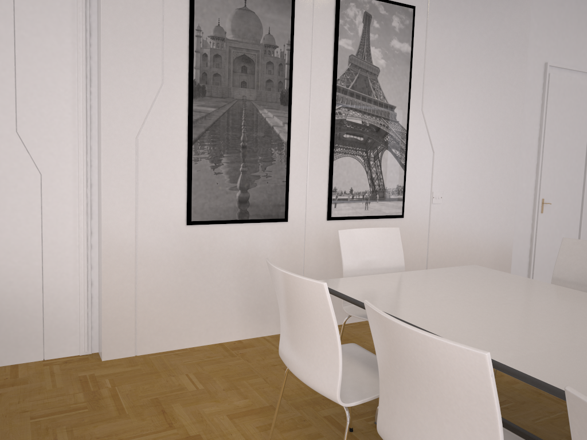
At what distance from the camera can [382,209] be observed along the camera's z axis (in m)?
4.28

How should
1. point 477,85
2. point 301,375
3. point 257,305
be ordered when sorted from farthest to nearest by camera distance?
point 477,85, point 257,305, point 301,375

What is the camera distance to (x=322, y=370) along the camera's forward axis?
6.29 ft

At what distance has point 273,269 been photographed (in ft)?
6.77

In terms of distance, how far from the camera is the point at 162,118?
3.34m

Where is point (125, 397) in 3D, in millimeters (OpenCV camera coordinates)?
(-933, 1050, 2828)

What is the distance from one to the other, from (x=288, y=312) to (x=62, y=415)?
1.43 meters

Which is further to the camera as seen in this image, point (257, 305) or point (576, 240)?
point (257, 305)

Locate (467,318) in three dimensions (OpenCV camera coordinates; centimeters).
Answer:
(72, 45, 210)

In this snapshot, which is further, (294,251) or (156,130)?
(294,251)

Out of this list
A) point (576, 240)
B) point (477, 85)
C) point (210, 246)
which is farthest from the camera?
point (477, 85)

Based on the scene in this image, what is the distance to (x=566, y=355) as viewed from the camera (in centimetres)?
173

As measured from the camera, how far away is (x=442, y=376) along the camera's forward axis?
4.28 ft

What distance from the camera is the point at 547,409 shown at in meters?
2.85

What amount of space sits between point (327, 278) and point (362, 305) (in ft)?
5.98

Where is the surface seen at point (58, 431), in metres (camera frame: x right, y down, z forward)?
(-1.14, 1.08, 2.47)

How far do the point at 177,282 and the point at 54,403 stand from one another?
1056 mm

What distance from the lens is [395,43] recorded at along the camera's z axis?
4167 mm

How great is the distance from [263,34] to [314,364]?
8.15 ft

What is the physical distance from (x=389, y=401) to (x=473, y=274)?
5.20ft

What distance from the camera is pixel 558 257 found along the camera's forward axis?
3.14 meters

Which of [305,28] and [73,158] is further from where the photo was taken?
[305,28]

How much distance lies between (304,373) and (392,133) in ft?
8.87
